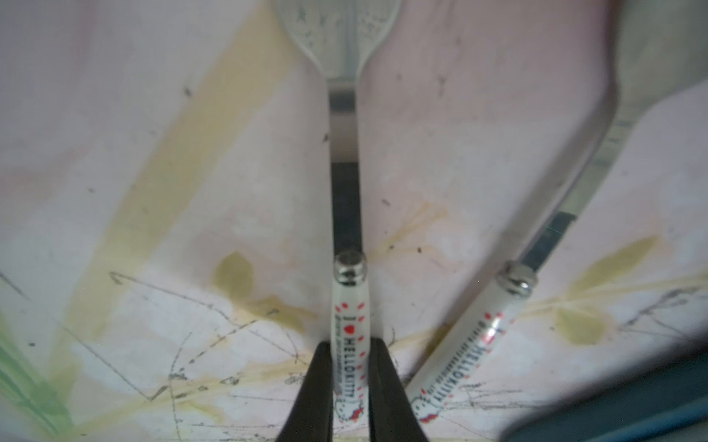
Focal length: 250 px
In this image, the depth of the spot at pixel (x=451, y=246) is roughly 7.0 centimeters.
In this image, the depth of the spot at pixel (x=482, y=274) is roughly 7.6 centimeters.
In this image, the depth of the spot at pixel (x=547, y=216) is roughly 6.4 centimeters.
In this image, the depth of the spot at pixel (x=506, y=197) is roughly 6.2 centimeters.
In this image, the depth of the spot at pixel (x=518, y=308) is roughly 6.8 centimeters.
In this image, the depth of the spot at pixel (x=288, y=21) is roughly 4.4 centimeters.
